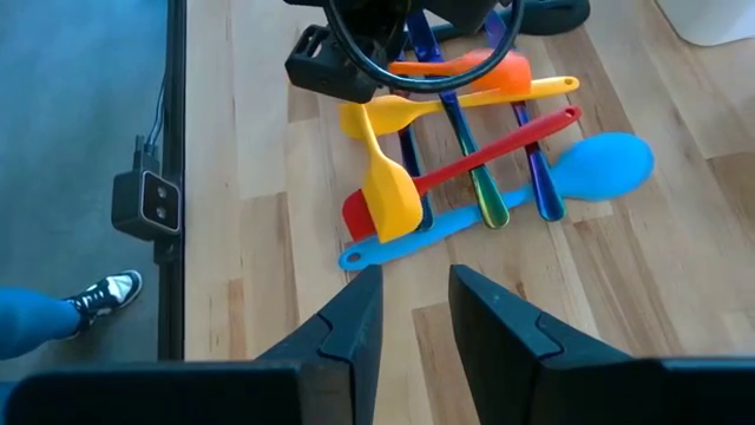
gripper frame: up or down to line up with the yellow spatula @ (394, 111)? up
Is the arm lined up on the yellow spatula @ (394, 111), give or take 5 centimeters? yes
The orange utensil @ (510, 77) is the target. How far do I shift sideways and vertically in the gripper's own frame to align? 9.6 centimeters to the right, 4.9 centimeters up
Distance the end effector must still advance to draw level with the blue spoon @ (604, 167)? 21.1 centimeters
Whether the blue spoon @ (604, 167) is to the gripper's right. yes
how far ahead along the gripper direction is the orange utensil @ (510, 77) 24.7 centimeters
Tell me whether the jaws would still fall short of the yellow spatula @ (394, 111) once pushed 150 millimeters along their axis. yes
